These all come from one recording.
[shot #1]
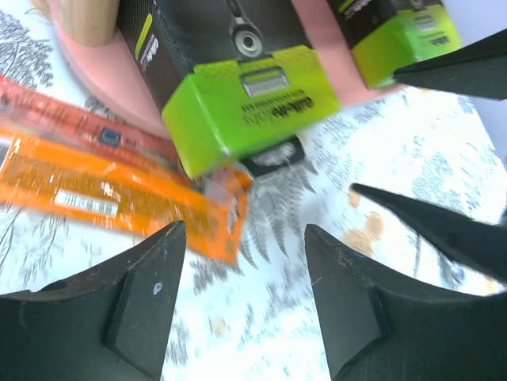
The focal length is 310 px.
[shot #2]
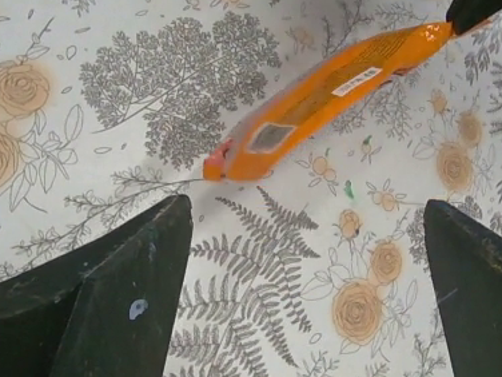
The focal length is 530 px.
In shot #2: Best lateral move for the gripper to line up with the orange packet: right.
